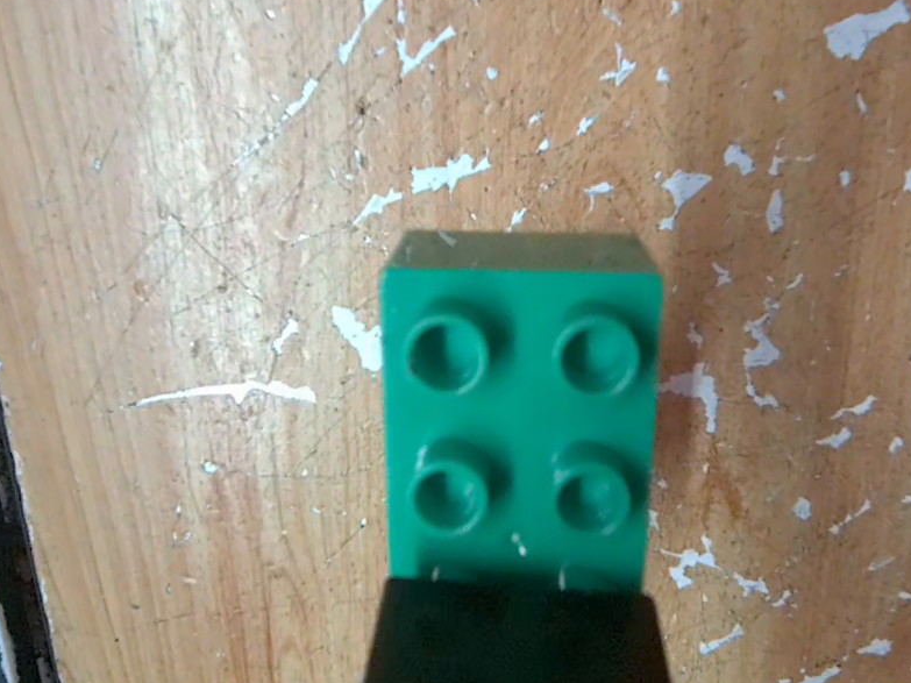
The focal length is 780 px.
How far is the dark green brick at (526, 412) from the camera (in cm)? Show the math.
True size: about 3.2 cm
Endpoints: (383, 410), (656, 415)
Apparent size = sqrt((656 - 383)^2 + (415 - 410)^2) = 273 px
Distance from the camera = focal length * true size / apparent size = 780 * 3.2 / 273 = 9.1 cm
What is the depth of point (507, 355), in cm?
8.9
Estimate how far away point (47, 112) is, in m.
0.198
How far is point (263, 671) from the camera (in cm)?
24.5
